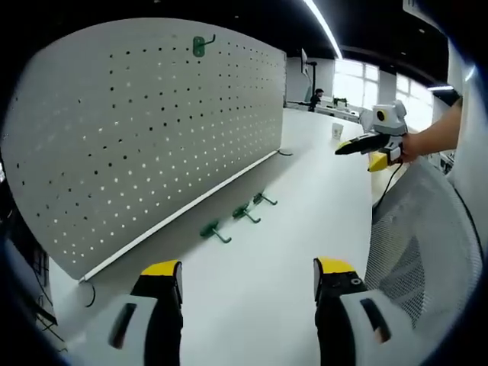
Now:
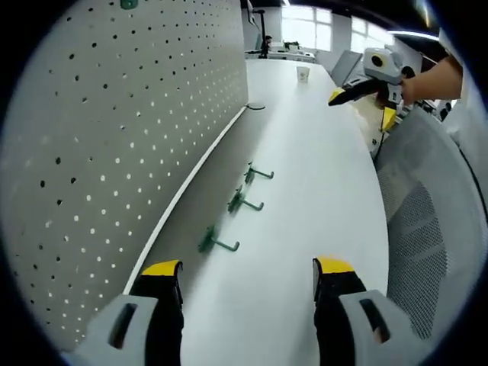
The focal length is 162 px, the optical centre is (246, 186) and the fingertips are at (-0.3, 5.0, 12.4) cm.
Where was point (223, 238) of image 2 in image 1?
[222, 232]
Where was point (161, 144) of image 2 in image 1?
[191, 161]
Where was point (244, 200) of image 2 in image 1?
[247, 213]
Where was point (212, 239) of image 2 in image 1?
[213, 230]
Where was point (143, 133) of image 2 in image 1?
[179, 148]
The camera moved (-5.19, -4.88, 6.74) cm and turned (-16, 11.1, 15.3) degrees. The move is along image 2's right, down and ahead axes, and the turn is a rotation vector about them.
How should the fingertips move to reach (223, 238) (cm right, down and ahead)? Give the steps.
Match in image 1: (222, 232)
Lens distortion: small
With the camera's turn undone = (222, 232) rotated by (16, -11.1, -15.3) degrees = (198, 196)
Parallax in y = 196 - 238 = -42 px
Pixels from centre = 196 - 186 = 10 px
Depth = (focal length * move down - pixels from centre * move ahead) / parallax = (162 * (-4.88) - 10 * 6.74) / (-42) = (-790.56 - 67.4) / (-42) = -857.96 / (-42) = 20.4 cm
Right of the camera: about -3.0 cm
Down from the camera: about 6.8 cm
From the fingertips = (right, down, depth) - fingertips = (-3.0, 6.8, 20.4) - (-0.3, 5.0, 12.4) = (-2.7, 1.8, 8.0) cm
Would closing now pinch that exact spot? no
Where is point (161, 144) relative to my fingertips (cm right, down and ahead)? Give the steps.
Match in image 1: (191, 161)
Lens distortion: too large to triangulate
Depth: about 19.1 cm
Right of the camera: about -11.5 cm
Down from the camera: about -5.7 cm
From the fingertips = (right, down, depth) - fingertips = (-11.5, -5.7, 19.1) - (-0.3, 5.0, 12.4) = (-11.2, -10.7, 6.7) cm
Would closing now pinch that exact spot? no
